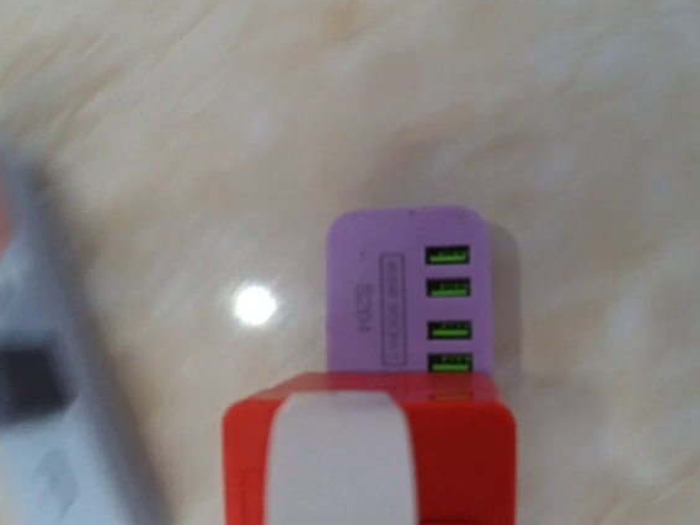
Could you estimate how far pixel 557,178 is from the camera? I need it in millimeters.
Around 209 mm

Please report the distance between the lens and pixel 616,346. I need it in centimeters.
Around 20.0 cm

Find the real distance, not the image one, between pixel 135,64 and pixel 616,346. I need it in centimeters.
Around 21.0 cm

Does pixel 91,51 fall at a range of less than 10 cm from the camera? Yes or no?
No

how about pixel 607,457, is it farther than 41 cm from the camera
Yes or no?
No

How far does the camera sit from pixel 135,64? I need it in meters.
Around 0.240 m

